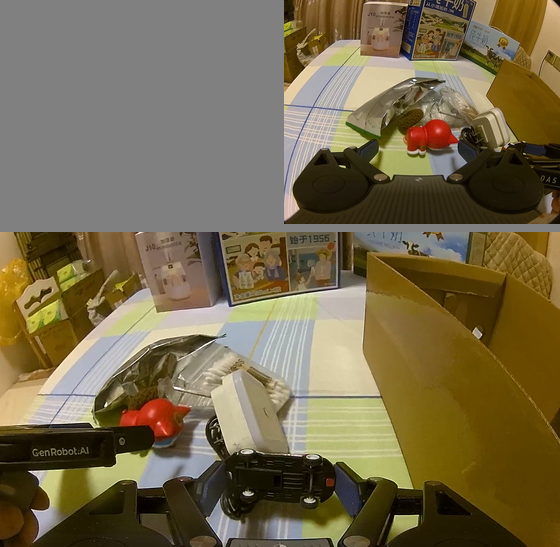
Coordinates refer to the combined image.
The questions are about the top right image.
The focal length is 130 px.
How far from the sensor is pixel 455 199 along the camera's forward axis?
44 mm

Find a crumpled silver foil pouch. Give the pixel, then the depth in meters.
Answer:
[391, 107], 0.175 meters

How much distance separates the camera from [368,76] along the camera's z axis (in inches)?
11.75

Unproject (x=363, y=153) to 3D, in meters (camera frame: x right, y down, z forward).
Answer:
(-0.050, 0.040, 0.104)

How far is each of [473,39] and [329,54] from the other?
24.39 inches

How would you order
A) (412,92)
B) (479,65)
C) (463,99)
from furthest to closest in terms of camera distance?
(479,65)
(463,99)
(412,92)

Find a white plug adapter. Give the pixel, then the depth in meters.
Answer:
(491,127), 0.168 meters

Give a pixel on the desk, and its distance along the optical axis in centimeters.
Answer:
(335, 89), 24.2 centimeters

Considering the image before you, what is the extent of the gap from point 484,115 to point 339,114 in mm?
246

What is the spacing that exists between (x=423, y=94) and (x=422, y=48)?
248mm

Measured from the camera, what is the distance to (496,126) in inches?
6.57

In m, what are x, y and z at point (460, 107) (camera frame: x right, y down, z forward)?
(0.071, -0.003, 0.211)

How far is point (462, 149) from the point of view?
4.95 inches

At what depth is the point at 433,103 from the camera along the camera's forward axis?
0.219 meters

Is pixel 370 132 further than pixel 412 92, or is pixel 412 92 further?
pixel 412 92

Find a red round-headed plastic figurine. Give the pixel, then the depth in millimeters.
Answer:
(431, 136), 169 millimeters

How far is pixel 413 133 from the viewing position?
0.551ft

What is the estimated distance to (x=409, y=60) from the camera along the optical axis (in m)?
0.409

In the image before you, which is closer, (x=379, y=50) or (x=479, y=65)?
(x=379, y=50)

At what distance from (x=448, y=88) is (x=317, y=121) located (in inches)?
10.08

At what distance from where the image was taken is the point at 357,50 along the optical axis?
0.406 meters
